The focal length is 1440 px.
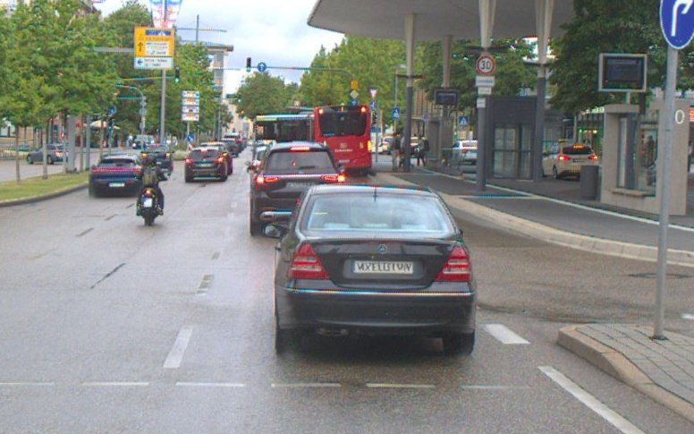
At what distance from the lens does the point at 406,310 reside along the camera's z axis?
11158 millimetres

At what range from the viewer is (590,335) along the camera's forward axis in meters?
12.4

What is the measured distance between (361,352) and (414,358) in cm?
49

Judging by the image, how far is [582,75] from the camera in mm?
41806

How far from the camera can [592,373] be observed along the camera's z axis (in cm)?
1092

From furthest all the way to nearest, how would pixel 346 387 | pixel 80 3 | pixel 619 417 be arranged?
pixel 80 3 → pixel 346 387 → pixel 619 417

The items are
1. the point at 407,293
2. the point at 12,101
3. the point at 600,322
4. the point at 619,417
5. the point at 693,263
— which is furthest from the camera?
the point at 12,101

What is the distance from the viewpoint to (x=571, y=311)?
1527 centimetres

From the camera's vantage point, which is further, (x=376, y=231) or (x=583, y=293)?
(x=583, y=293)

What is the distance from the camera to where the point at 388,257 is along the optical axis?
11.1 m

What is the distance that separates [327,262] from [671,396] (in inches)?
109

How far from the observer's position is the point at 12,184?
5174cm

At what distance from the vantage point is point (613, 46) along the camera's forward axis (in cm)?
4103

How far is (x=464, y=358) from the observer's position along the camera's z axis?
11686 mm

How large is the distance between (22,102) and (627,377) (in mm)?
41217

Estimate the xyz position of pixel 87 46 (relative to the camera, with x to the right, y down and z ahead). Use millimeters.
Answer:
(-12262, -7696, 67286)

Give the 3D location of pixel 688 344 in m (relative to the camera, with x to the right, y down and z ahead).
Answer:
(2.74, 0.98, 11.90)

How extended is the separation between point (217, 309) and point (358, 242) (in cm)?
432

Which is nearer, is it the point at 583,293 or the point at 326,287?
the point at 326,287

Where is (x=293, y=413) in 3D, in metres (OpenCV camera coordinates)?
(-0.34, 1.19, 9.14)

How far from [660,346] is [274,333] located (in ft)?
11.5

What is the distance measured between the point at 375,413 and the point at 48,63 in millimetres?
53713

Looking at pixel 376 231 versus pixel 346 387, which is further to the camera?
pixel 376 231
